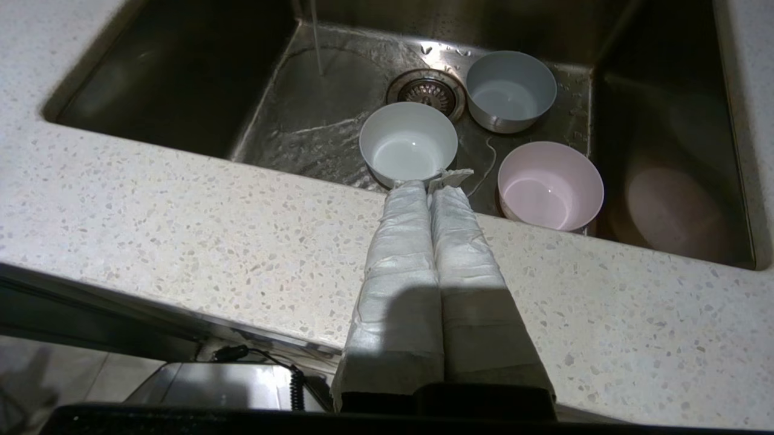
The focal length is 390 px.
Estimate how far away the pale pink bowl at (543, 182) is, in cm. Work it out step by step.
Real size ≈ 13.2 cm
Endpoints: (499, 173), (603, 196)
Size in the image = √((603 - 499)² + (196 - 173)²) = 107 px
Depth = focal length × real size / size in the image = 390 × 13.2 / 107 = 48.1 cm
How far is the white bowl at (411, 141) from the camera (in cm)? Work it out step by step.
Real size ≈ 12.7 cm
Endpoints: (361, 151), (456, 133)
Size in the image = √((456 - 361)² + (151 - 133)²) = 97 px
Depth = focal length × real size / size in the image = 390 × 12.7 / 97 = 51.1 cm
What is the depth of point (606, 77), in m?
0.558
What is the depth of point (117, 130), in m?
0.356
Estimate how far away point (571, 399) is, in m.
0.191
